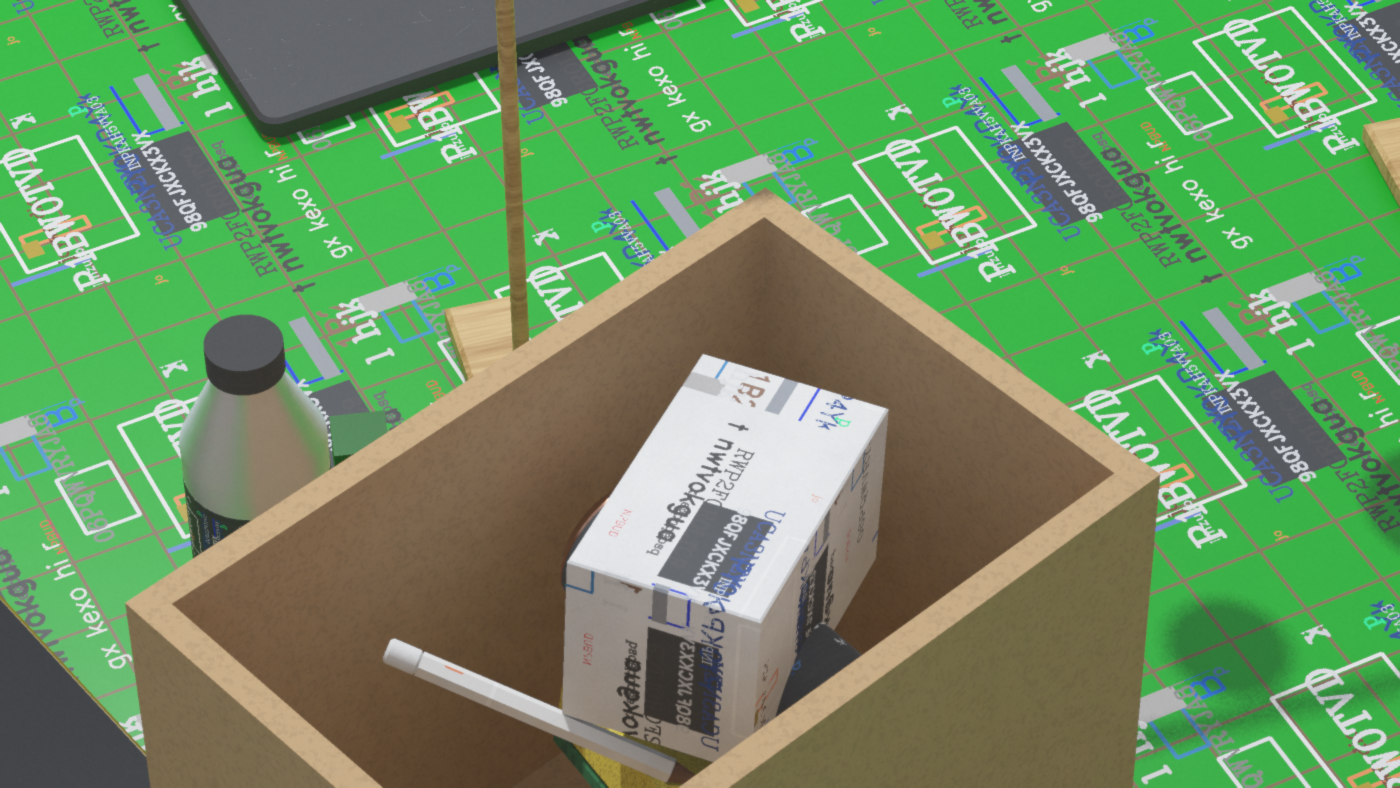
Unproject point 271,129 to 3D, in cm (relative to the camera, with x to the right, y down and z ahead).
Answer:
(-18.8, -11.6, 213.0)

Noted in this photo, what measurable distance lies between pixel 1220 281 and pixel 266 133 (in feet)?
1.39

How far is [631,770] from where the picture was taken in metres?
1.73

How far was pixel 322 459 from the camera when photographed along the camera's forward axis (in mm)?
1844

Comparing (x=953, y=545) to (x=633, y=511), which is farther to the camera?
(x=953, y=545)

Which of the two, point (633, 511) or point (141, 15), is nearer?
point (633, 511)

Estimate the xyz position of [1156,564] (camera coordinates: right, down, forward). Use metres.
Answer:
(0.184, 0.069, 1.955)

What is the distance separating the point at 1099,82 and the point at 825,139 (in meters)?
0.13

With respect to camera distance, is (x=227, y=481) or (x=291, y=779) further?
(x=227, y=481)

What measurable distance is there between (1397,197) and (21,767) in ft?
2.13

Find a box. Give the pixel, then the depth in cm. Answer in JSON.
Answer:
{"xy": [721, 558], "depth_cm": 165.7}

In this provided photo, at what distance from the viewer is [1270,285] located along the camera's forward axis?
6.781 ft

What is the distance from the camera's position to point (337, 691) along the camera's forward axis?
5.743 ft

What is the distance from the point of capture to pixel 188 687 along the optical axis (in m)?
1.65

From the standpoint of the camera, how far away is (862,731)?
1.64 meters

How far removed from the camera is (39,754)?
187.9 cm

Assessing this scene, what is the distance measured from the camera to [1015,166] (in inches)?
83.45

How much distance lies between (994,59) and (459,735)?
49.4 cm
